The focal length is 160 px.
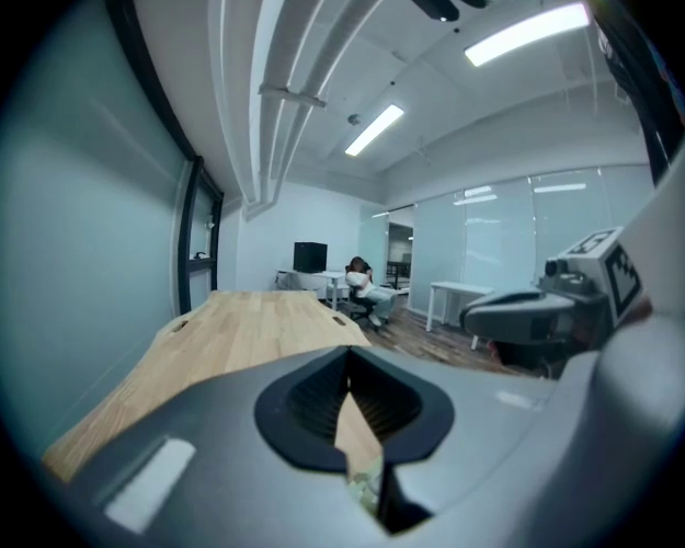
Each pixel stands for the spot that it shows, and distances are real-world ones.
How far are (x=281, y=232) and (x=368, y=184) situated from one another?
8.925 feet

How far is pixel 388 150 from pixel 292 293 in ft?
12.81

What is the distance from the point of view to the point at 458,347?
1807mm

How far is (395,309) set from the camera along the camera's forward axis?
3.61m

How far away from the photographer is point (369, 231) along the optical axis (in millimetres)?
4223

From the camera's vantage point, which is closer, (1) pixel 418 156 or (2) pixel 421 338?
(2) pixel 421 338

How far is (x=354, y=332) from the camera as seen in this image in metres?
0.65

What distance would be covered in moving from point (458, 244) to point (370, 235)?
86.29 inches

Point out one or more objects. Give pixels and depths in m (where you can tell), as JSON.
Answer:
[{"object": "pack", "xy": [367, 490]}, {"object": "seated person", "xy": [360, 286], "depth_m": 2.596}]

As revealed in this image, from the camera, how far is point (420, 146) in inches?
114.10

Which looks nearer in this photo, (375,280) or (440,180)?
(440,180)

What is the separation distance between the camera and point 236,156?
1.30 m

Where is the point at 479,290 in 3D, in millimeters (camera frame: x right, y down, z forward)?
(1788, 242, 1796)

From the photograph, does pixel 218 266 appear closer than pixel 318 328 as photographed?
No

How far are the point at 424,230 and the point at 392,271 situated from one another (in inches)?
61.42

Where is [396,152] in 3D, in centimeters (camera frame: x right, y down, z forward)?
(128.2, -288.7, 327.8)

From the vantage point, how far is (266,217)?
307.7 centimetres

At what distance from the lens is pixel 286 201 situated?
323.0 centimetres
